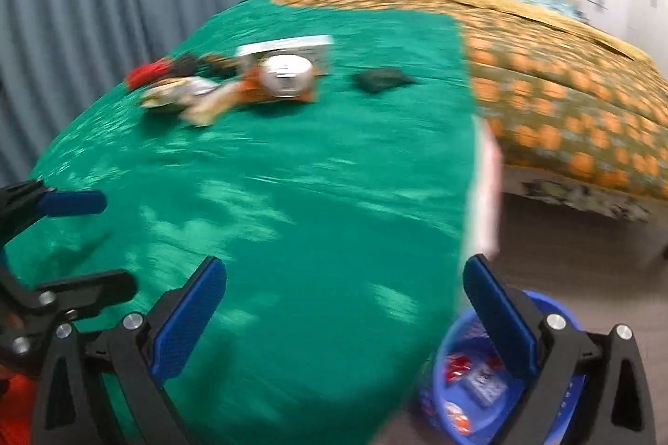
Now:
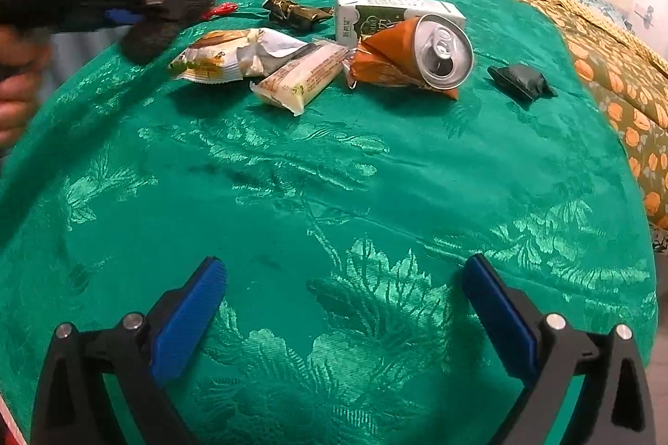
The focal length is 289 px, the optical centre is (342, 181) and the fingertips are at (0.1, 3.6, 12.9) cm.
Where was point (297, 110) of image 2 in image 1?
[206, 124]
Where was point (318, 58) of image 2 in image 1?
[222, 92]
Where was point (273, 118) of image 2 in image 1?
[195, 130]
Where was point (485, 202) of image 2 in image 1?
[301, 154]
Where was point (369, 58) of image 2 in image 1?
[249, 87]
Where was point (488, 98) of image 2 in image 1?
[340, 96]
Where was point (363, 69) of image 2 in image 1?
[247, 94]
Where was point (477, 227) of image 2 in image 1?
[289, 167]
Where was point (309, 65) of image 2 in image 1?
[215, 97]
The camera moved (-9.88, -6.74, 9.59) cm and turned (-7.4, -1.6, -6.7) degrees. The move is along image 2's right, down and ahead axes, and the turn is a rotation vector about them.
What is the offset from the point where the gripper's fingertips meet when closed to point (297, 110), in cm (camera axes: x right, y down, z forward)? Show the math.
In image 1: (206, 124)
Lens distortion: too large to triangulate
Estimated depth ≈ 16.6 cm
Right of the camera = (x − centre x) × depth / focal length = (297 − 342) × 16.6 / 289 = -2.6 cm
Down from the camera = (y − centre y) × depth / focal length = (110 − 181) × 16.6 / 289 = -4.1 cm
From the fingertips = (right, down, depth) − fingertips = (-2.6, -4.1, 16.6) − (0.1, 3.6, 12.9) = (-2.7, -7.7, 3.7) cm
Would closing now pinch that exact spot? no
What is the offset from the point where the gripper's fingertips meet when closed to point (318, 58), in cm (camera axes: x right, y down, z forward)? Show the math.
In image 1: (222, 92)
Lens distortion: too large to triangulate
Estimated depth ≈ 18.8 cm
Right of the camera ≈ -1.7 cm
Down from the camera ≈ -8.6 cm
From the fingertips = (right, down, depth) − fingertips = (-1.7, -8.6, 18.8) − (0.1, 3.6, 12.9) = (-1.8, -12.2, 5.9) cm
Would closing now pinch that exact spot? no
